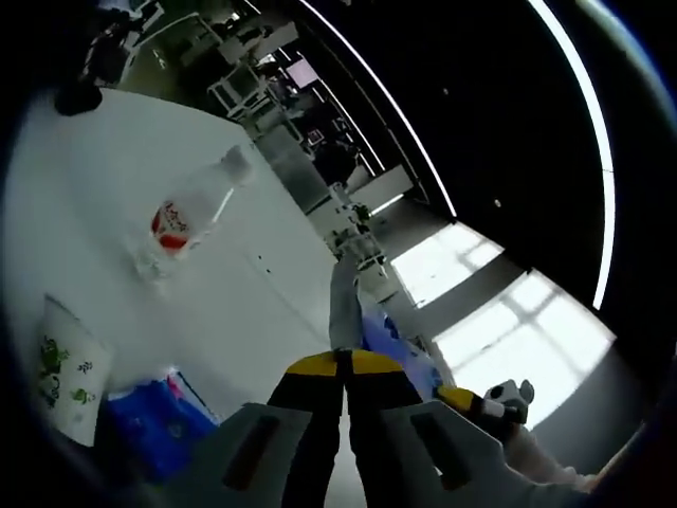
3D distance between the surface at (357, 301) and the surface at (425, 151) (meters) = 4.515
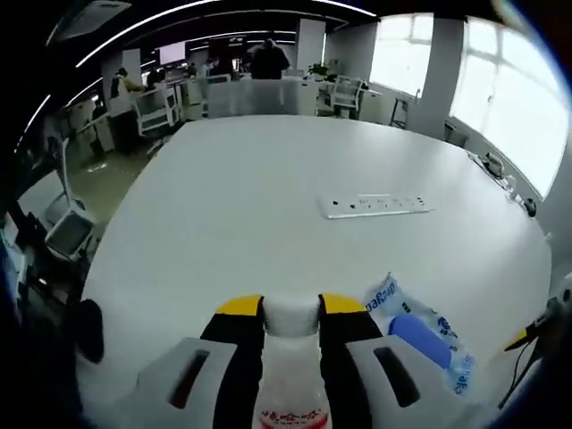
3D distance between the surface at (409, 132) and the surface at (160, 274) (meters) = 1.162
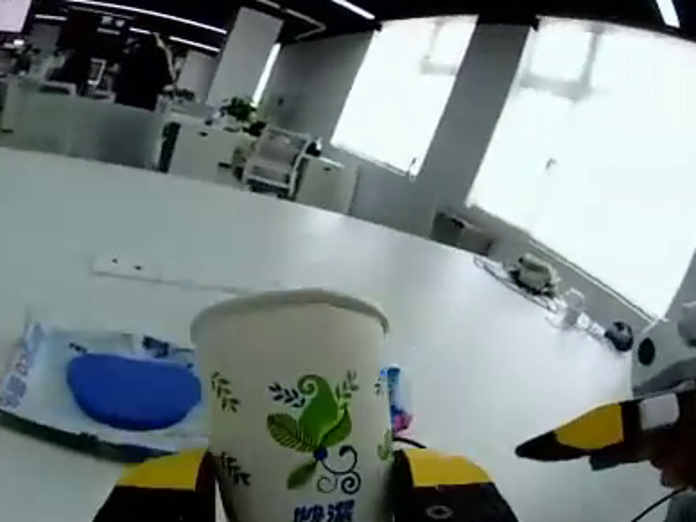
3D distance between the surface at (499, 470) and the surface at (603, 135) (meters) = 2.532
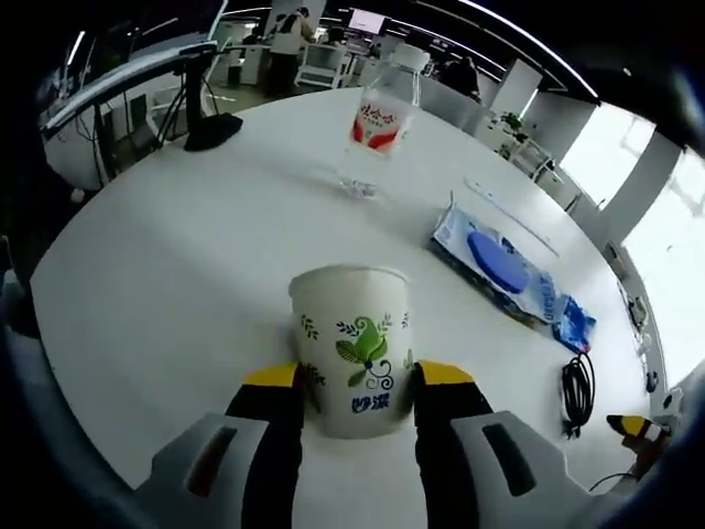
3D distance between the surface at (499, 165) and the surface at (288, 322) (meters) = 0.805
